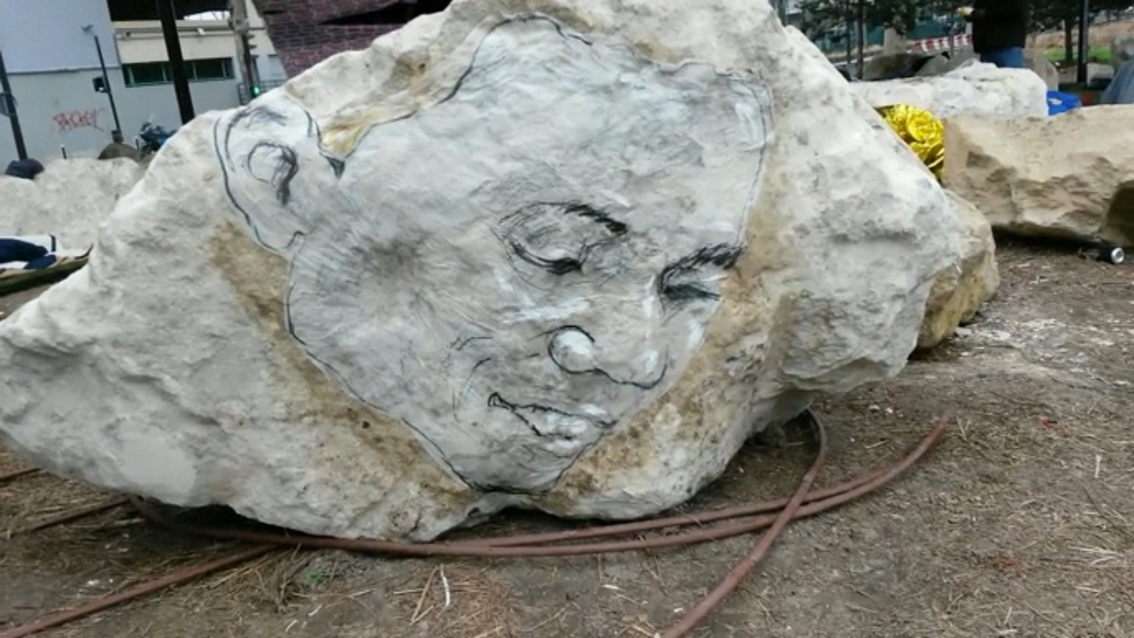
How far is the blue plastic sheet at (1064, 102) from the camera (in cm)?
752.3
